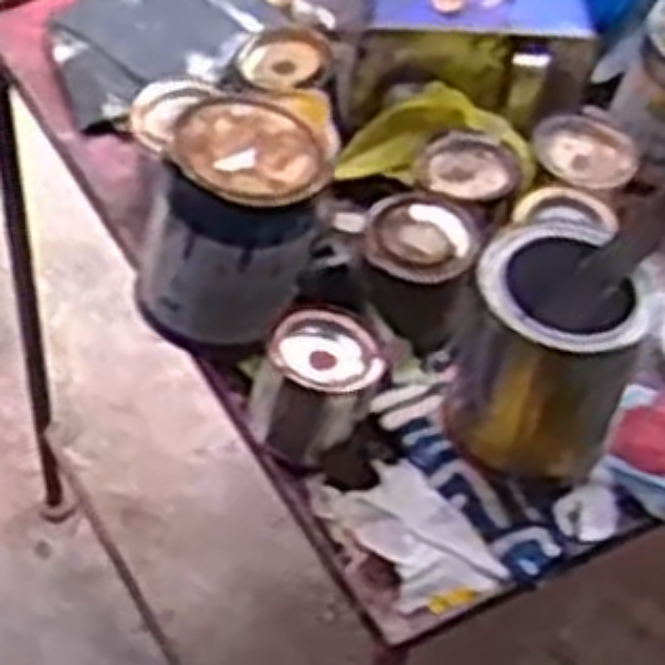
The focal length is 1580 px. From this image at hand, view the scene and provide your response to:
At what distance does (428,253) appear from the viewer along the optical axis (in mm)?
1023

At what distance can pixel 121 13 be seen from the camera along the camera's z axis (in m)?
1.176

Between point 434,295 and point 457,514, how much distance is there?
0.475 feet

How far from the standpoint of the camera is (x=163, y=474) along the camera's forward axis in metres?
1.760

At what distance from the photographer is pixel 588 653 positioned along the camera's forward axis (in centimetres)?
167.5

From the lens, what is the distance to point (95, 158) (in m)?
1.133

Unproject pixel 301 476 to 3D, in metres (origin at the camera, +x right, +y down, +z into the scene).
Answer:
(-0.019, 0.090, 0.979)

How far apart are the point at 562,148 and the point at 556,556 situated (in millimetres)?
297

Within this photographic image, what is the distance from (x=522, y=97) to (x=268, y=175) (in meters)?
0.257

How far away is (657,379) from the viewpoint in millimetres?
1066

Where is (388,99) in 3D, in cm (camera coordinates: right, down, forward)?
(3.8, -16.3, 113.5)

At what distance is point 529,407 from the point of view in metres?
0.959

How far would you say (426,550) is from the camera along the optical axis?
95.9 cm

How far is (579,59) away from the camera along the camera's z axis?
1138mm

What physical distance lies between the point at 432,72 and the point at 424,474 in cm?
30.1

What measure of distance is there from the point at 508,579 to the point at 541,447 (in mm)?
85

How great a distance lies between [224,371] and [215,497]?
73.1 cm

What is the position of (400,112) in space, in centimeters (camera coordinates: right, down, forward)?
(4.6, -15.0, 110.6)
